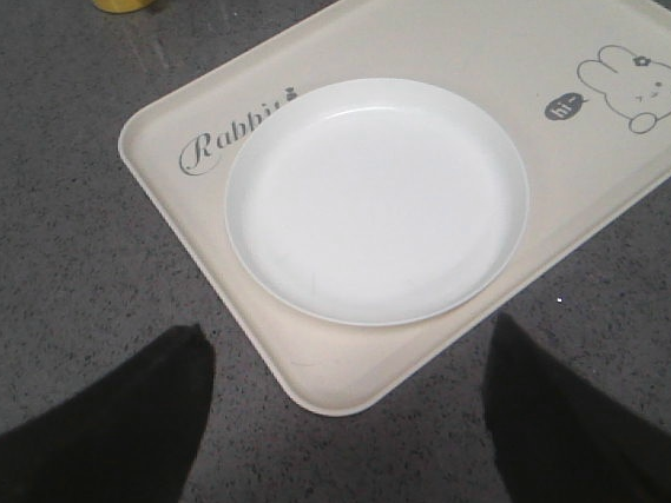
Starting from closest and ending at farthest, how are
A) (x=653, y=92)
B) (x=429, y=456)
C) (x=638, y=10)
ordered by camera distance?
(x=429, y=456) < (x=653, y=92) < (x=638, y=10)

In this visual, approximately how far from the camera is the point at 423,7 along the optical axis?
453 mm

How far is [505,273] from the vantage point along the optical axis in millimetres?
332

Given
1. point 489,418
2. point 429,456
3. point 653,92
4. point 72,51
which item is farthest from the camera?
point 72,51

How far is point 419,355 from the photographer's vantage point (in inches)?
12.30

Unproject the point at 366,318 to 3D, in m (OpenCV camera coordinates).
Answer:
(0.017, 0.037, 0.320)

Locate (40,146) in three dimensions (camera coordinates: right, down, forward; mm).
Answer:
(-210, -75, 418)

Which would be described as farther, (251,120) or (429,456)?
(251,120)

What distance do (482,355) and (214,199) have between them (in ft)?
0.636

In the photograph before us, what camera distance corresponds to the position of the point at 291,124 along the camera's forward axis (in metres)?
0.388

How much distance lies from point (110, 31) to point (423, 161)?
0.289 m

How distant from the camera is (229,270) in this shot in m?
0.350

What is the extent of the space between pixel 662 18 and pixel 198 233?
36.4cm

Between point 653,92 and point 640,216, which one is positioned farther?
point 653,92

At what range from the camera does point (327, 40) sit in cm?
44.4

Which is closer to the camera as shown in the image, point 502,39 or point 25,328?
point 25,328

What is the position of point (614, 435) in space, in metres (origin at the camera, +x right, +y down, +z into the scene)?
(0.037, 0.024, 0.077)

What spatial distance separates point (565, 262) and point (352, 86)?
0.592 feet

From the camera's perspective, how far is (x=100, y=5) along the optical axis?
0.482 m

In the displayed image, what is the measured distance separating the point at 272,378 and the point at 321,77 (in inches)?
8.92

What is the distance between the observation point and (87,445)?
7.6 cm

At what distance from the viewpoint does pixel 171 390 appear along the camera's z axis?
0.324ft

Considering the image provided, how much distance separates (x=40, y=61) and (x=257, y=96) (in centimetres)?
18.6
